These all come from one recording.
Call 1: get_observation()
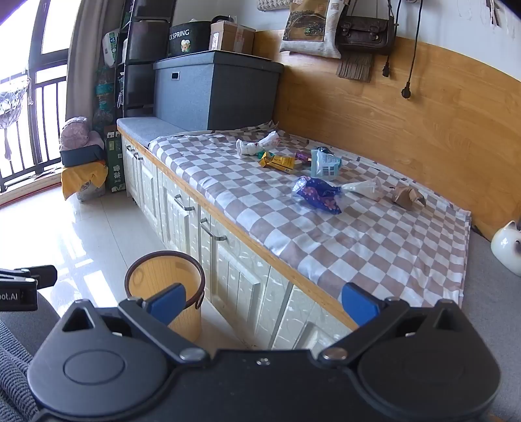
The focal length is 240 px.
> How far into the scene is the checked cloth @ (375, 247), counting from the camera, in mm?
428 millimeters.
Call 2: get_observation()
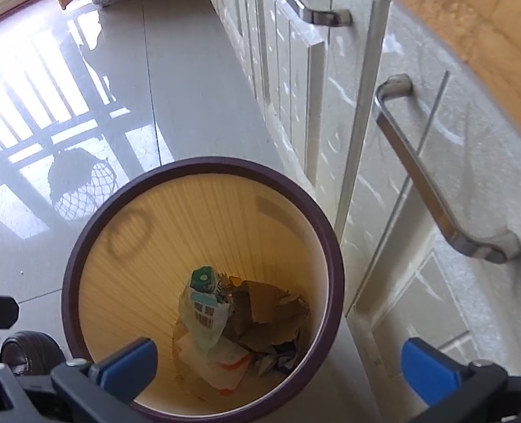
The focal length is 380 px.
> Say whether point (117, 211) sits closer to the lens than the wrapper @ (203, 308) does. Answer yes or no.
Yes.
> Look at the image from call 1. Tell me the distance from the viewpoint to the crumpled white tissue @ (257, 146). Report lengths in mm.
757 millimeters.
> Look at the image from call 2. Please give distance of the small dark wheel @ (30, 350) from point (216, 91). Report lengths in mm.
630 millimeters.
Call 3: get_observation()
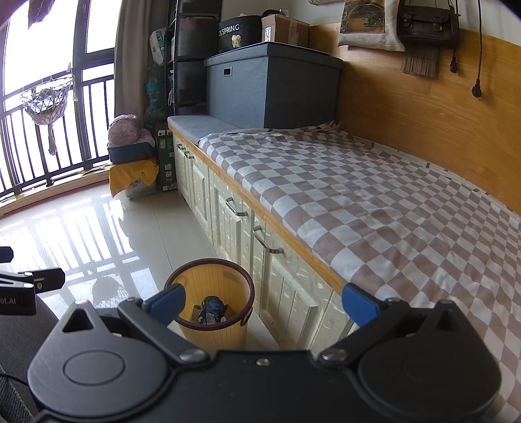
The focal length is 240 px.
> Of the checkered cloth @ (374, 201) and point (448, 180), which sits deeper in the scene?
Point (448, 180).
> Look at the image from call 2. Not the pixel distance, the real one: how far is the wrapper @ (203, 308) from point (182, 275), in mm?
54 millimeters.
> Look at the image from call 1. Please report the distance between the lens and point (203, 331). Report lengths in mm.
796 millimeters.
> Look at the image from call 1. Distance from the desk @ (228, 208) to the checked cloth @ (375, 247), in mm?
299 millimeters.
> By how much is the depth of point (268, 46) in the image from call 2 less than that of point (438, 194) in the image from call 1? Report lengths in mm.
220 millimeters.
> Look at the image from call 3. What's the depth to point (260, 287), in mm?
678 millimeters.
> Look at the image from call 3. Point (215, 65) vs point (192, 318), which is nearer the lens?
Point (192, 318).
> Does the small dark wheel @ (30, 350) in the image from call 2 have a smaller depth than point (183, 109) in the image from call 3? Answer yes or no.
Yes.
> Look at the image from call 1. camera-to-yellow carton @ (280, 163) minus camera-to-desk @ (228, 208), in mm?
178 millimeters.
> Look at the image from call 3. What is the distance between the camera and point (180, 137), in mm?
1045 millimeters.
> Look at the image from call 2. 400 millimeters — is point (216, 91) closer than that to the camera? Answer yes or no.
No.
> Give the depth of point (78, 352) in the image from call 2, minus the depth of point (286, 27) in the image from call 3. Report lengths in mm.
-565 millimeters.
